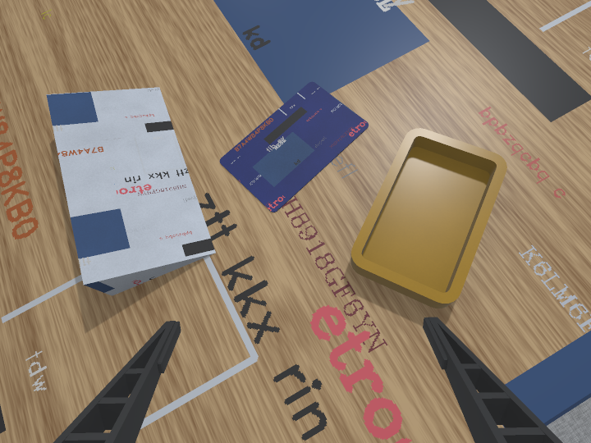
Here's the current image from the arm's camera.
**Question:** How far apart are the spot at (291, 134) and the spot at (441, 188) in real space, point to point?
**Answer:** 3.9 in

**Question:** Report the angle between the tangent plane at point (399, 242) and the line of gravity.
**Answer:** 90°

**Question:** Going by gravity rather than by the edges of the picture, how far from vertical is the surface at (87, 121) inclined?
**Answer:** 66°

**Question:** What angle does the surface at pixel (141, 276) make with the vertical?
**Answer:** 0°

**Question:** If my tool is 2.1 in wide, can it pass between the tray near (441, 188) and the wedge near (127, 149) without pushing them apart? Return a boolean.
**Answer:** True

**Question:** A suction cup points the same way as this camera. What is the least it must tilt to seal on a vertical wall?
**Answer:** 68°

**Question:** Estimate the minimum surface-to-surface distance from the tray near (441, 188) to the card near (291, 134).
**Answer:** 1.0 in

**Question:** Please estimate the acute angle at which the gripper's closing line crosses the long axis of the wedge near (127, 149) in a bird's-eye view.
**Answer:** 69°

